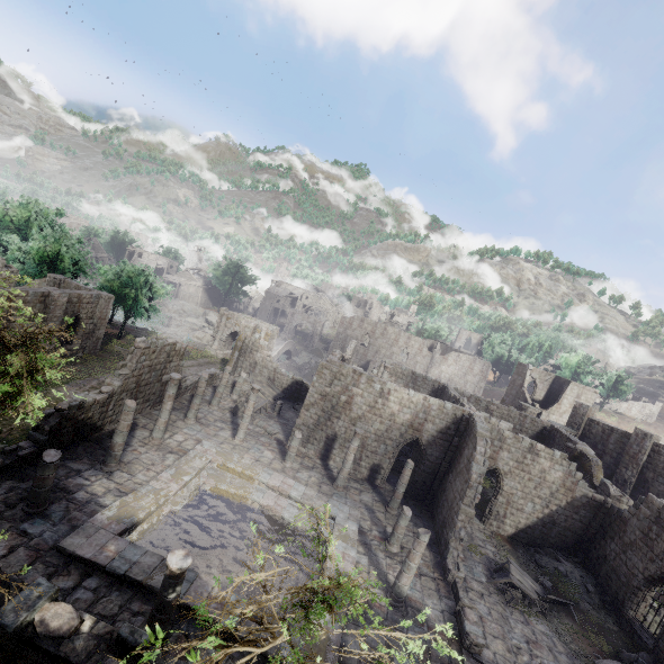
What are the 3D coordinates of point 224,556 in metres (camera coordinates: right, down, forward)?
(-4.32, 9.05, 14.42)

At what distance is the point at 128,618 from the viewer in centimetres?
1064

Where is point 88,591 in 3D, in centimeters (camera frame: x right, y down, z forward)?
(-751, 802, 1105)

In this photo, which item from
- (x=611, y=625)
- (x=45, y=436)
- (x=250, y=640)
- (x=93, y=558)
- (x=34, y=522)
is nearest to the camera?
(x=250, y=640)

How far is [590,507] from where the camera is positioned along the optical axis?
74.3 feet

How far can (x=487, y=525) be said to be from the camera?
23752 mm

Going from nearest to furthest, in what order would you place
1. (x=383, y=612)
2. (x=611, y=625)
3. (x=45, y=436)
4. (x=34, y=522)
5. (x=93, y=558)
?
(x=93, y=558), (x=34, y=522), (x=383, y=612), (x=45, y=436), (x=611, y=625)

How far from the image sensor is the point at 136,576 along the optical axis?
11.6 m

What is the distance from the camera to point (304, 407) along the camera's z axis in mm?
24814

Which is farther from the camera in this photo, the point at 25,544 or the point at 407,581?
the point at 407,581

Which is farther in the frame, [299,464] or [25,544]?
[299,464]

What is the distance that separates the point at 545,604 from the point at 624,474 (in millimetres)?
17040

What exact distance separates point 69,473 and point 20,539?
379 centimetres

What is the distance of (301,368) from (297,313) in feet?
49.7

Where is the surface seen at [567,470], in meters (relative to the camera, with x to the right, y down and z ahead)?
(14.92, 8.83, 22.78)

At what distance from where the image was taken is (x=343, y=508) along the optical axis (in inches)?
776

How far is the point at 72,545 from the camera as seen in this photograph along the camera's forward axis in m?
12.0

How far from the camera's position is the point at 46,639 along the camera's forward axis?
18.4ft

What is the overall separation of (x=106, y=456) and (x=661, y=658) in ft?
87.1

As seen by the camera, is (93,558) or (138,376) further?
(138,376)

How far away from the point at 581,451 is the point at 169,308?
2891 inches

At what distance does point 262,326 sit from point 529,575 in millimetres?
34670

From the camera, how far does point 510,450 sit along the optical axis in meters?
23.2
